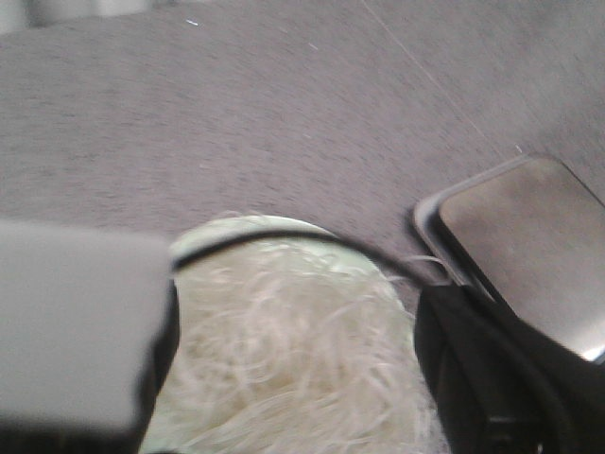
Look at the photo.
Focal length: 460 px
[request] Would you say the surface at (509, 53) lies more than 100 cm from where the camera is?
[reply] no
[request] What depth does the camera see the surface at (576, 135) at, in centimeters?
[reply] 46.8 cm
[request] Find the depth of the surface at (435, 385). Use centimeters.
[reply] 9.6 cm
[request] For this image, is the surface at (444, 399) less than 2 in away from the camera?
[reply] no
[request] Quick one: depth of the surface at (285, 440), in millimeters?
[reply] 210 mm
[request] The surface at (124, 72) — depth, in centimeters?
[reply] 40.9 cm
